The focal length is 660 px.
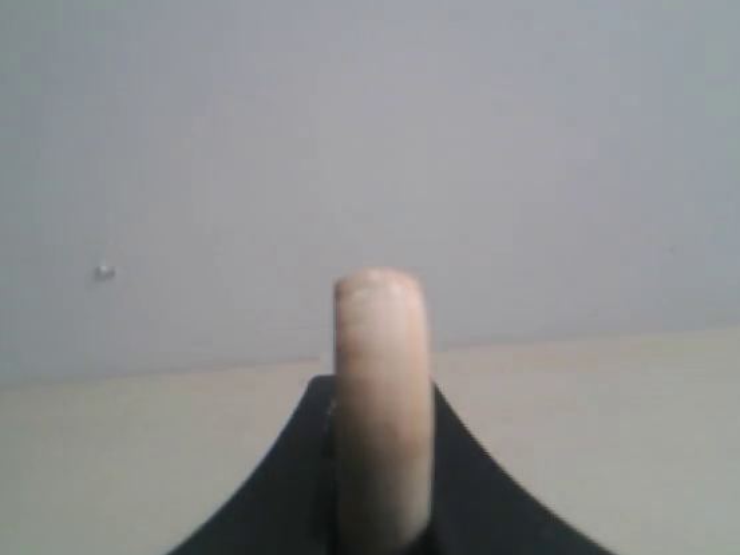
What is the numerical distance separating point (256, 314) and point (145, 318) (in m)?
0.13

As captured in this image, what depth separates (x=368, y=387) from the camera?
77 mm

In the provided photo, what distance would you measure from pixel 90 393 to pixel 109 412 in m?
0.06

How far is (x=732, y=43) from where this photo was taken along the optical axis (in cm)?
49.6

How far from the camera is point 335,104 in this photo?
1.875 ft

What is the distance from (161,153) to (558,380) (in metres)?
0.42

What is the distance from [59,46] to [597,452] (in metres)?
0.57

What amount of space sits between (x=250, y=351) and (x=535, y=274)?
1.013 feet

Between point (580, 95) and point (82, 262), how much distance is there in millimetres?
519

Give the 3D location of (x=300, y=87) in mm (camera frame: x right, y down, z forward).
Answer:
(-61, -166, 569)

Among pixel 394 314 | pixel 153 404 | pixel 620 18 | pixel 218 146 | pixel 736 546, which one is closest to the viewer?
pixel 394 314

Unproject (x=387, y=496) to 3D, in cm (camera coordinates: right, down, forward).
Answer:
(0.2, 2.5, 7.7)

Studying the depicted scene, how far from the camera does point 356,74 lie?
1.822ft

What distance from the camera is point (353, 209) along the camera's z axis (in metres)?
0.62

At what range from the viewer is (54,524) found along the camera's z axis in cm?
56.4

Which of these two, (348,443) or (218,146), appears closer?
(348,443)

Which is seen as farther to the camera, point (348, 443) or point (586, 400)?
point (586, 400)

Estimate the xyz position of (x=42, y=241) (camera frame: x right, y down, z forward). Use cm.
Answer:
(-34.5, -3.8, 69.3)

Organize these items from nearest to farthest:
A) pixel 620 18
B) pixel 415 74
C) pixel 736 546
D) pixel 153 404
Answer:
pixel 736 546 → pixel 620 18 → pixel 415 74 → pixel 153 404

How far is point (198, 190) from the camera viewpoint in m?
0.63

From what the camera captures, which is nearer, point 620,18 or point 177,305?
point 620,18

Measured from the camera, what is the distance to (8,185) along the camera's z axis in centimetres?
66.7

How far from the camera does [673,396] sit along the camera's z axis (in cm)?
55.8
